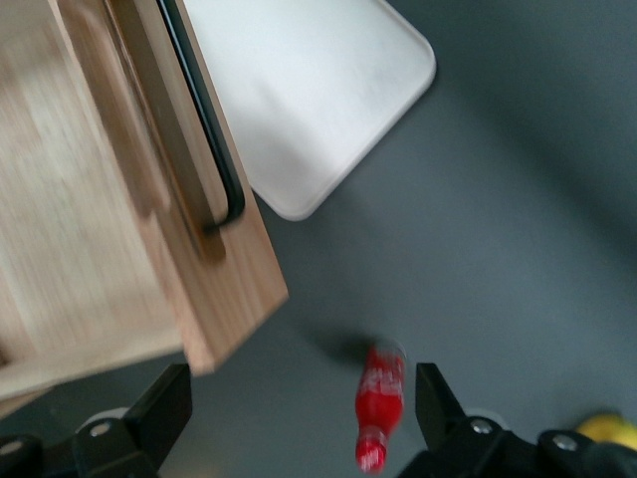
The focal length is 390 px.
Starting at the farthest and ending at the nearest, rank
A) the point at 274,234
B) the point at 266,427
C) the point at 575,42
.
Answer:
the point at 266,427, the point at 274,234, the point at 575,42

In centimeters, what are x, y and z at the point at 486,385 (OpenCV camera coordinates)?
(21.4, 19.2, 49.9)

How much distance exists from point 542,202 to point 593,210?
2.13 inches

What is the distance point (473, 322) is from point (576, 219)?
17.0 centimetres

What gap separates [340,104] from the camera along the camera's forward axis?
470 mm

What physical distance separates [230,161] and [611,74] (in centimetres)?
43.5

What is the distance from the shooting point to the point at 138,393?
637 millimetres

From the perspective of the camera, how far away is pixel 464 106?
1.443 ft

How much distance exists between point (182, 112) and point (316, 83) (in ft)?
1.031

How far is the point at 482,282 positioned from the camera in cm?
47.4

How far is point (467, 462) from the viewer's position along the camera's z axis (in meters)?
0.078

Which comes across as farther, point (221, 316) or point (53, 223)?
point (53, 223)

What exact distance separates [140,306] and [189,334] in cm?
14.8

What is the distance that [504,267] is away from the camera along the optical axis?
46.5 cm

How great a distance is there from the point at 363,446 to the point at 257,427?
0.989 ft

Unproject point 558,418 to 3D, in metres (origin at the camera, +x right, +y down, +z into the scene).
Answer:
(0.302, 0.229, 0.486)

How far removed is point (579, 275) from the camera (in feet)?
1.468

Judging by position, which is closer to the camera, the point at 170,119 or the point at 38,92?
the point at 170,119

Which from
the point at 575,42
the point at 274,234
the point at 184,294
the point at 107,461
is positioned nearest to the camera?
the point at 107,461

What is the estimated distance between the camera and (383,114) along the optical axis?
0.461 metres

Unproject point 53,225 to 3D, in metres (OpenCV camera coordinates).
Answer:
(-0.221, -0.011, 0.311)

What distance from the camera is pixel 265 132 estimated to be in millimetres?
500

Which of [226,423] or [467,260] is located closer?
[467,260]
